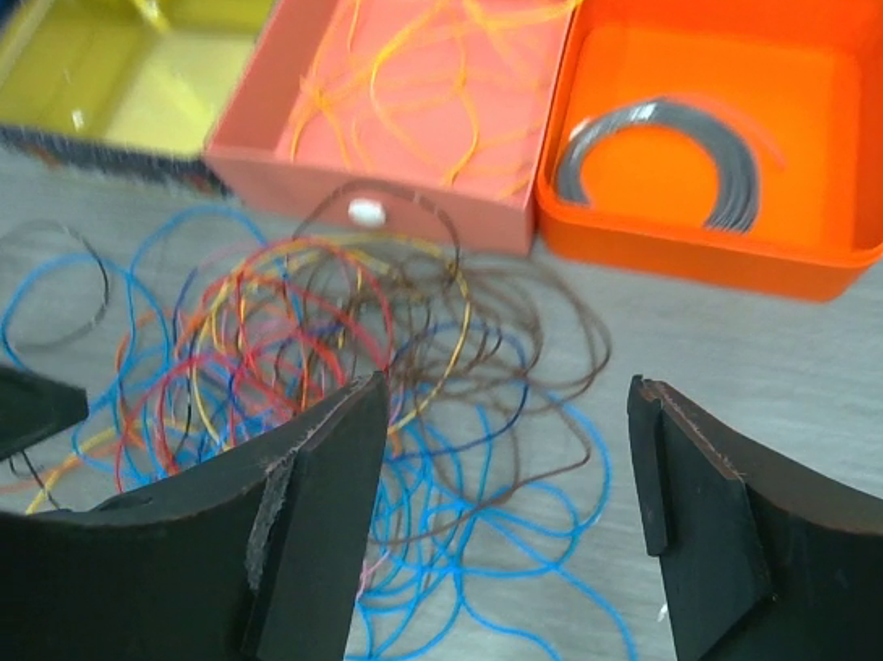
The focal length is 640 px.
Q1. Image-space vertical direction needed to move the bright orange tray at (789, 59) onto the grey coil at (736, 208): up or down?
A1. Down.

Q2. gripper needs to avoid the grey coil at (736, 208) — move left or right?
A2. Left.

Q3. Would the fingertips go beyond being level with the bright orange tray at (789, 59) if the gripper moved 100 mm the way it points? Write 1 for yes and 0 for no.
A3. 0

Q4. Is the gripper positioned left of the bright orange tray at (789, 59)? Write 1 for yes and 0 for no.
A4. 1

